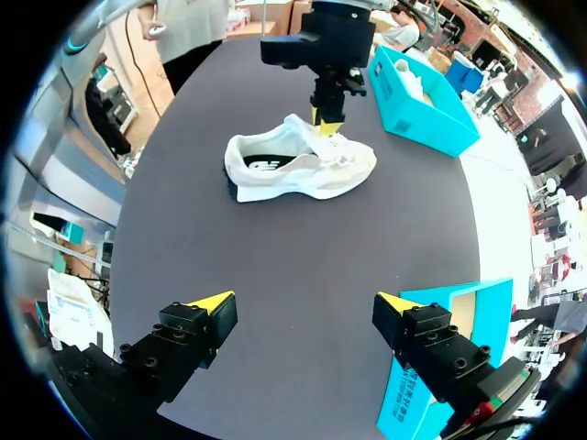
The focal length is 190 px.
Out of the shoe seen at (298,164) and point (424,328), which one is the farther away?
Answer: shoe seen at (298,164)
Looking at this photo, is point (426,132) or point (435,92) farther from where the picture was taken?
Answer: point (435,92)
Tell me the distance between the camera and point (165,200). I need it in centimetres. Number only.
Answer: 32.6
Give me the depth of point (330,112). I need it in centimetres. Number only.
Answer: 21.3
Estimate the true distance between the shoe seen at (298,164) and point (330,112). I need it in centimetres. Number only.
Answer: 9.3
Nearer to camera: point (363,330), or point (226,322)?
Answer: point (226,322)
Tell me the distance between point (424,328) and point (363,330). I need it in centimetres. Number only.
Answer: 30.2
